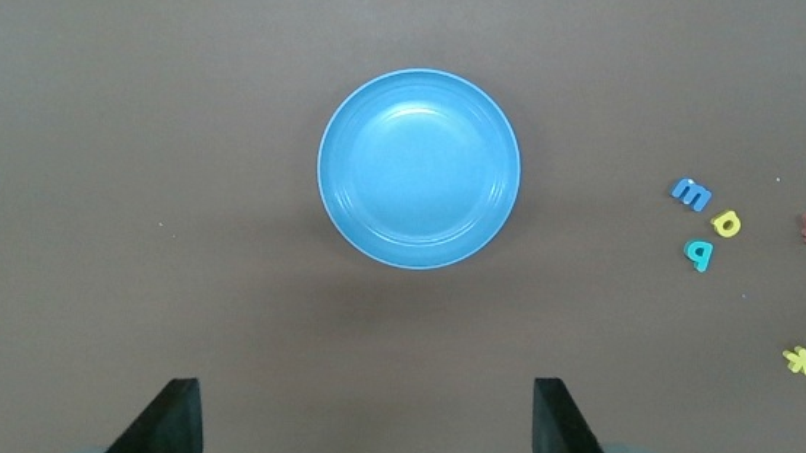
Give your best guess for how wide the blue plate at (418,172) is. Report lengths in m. 0.195 m
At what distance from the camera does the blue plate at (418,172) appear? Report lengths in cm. 56.5 cm
